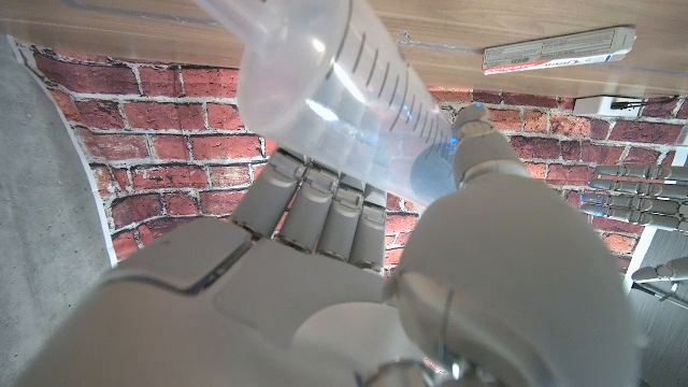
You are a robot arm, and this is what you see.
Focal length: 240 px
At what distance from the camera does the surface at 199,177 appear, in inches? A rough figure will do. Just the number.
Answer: 25
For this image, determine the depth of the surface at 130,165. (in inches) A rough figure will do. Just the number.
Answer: 23
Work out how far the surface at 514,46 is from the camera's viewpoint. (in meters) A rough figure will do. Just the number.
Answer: 0.34
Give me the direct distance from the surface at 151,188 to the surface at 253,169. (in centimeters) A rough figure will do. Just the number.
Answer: 26
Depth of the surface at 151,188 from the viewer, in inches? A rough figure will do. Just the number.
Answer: 25
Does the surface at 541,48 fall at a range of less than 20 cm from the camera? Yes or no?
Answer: no
